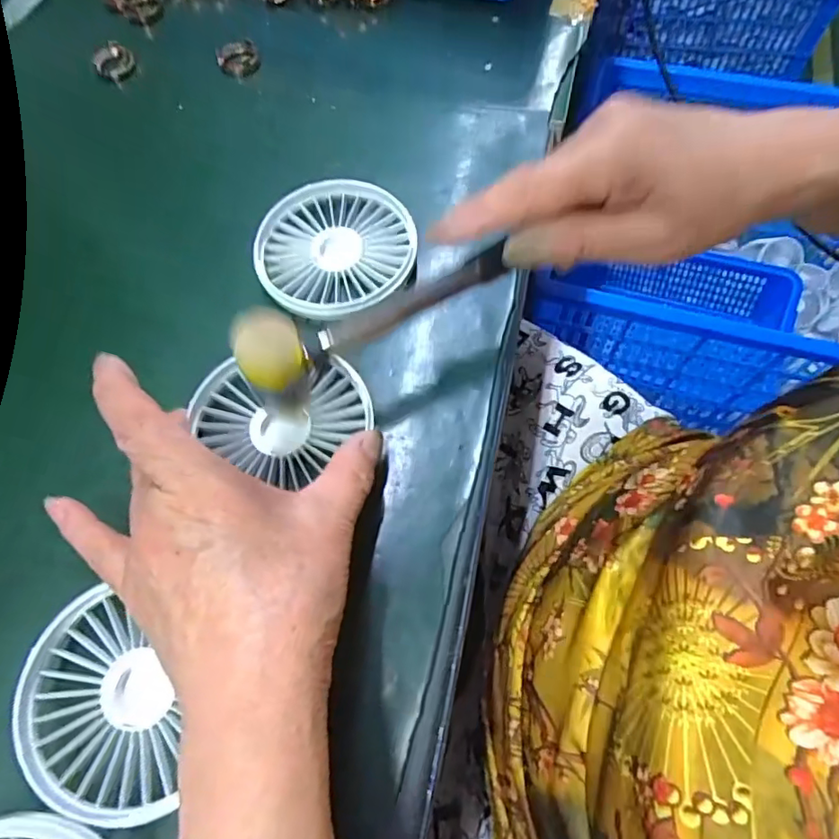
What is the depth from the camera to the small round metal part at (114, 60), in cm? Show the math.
Opposite edges: (92, 63), (136, 63)
True size across the view: about 3.0 cm
Size in the image = 136 - 92 = 44 px
Focal length: about 540 px
Depth = focal length * true size / size in the image = 540 * 3.0 / 44 = 36.8 cm
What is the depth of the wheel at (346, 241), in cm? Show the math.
Opposite edges: (252, 249), (417, 249)
True size across the view: about 9.2 cm
Size in the image = 417 - 252 = 165 px
Depth = focal length * true size / size in the image = 540 * 9.2 / 165 = 30.1 cm
